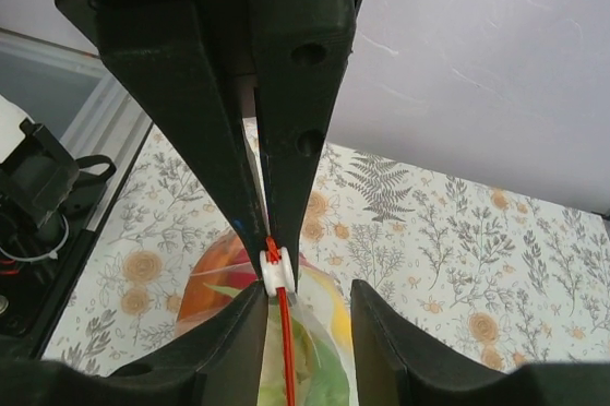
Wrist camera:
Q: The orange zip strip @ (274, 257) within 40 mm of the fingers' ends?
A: Yes.
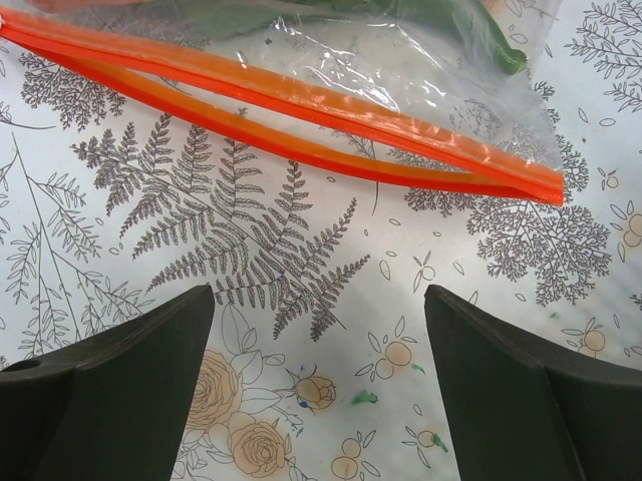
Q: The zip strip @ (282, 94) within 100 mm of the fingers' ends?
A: Yes.
